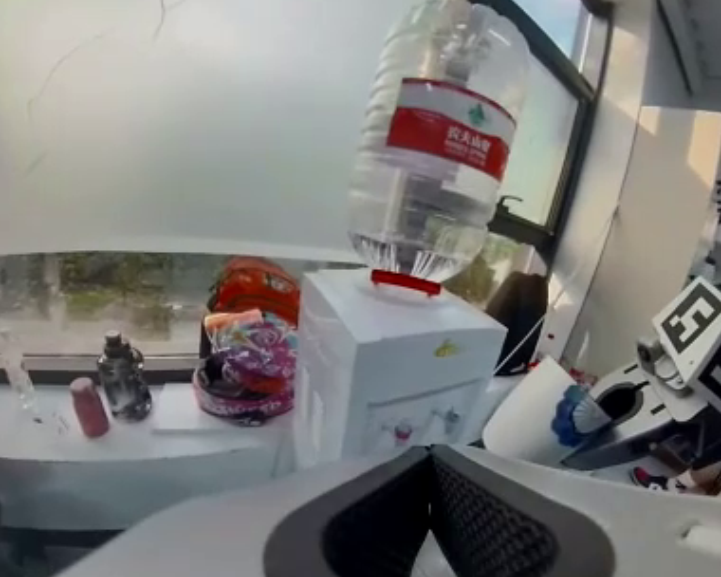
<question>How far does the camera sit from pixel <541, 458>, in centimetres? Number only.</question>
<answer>17.7</answer>
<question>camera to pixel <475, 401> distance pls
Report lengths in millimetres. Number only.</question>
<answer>512</answer>
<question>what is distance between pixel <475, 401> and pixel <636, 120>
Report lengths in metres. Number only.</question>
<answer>1.548</answer>
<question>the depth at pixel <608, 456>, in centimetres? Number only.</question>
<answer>15.3</answer>
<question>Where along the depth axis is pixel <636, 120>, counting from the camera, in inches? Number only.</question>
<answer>34.0</answer>
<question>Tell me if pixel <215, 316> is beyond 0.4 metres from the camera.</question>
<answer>Yes</answer>
